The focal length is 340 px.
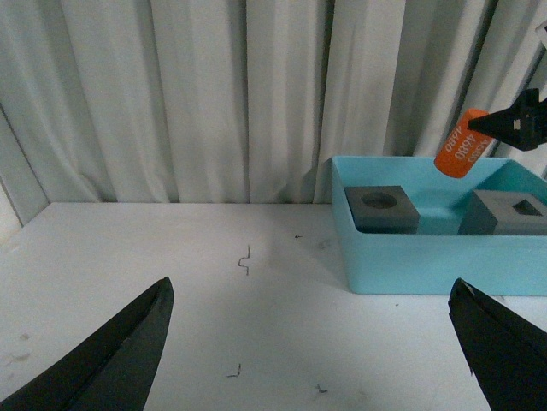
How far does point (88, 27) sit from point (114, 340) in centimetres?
54.9

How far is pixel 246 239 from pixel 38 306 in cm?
30.1

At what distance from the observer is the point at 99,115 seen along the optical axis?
21.65 inches

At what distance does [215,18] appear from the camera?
1.584 ft

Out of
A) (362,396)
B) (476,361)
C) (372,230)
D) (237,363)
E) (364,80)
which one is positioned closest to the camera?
(476,361)

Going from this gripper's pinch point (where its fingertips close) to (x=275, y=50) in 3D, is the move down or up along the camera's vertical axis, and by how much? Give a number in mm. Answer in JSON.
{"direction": "up", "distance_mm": 253}

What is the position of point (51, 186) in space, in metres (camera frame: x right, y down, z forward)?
(-0.416, -0.045, 0.635)

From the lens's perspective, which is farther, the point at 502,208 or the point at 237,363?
the point at 502,208

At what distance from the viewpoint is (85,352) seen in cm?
7.0

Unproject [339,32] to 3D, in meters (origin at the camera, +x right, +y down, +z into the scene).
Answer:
(0.095, -0.254, 0.483)

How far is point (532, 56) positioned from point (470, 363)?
1.960 feet

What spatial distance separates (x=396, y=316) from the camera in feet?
1.406

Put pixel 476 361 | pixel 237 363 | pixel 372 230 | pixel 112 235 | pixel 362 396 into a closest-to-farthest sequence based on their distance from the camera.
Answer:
1. pixel 476 361
2. pixel 362 396
3. pixel 237 363
4. pixel 372 230
5. pixel 112 235

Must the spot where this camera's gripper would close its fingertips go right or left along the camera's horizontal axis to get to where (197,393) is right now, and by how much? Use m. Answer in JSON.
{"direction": "left", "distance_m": 0.085}

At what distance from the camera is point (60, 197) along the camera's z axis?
65.1cm

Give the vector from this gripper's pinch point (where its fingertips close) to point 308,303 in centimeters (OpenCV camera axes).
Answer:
(3.8, 10.0, 34.5)

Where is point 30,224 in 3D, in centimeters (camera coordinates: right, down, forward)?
(-42.9, 2.5, 59.6)

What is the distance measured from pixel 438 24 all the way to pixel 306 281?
42.5 centimetres

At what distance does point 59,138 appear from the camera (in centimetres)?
58.1

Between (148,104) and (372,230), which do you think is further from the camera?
(148,104)

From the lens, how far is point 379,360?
1.233ft

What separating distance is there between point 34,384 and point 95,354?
0.011 metres

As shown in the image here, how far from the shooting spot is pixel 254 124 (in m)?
0.559

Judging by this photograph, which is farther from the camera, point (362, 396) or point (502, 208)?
point (502, 208)

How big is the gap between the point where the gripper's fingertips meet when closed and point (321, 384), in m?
0.299

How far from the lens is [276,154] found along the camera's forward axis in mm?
592

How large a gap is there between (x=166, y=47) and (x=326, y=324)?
44.6 centimetres
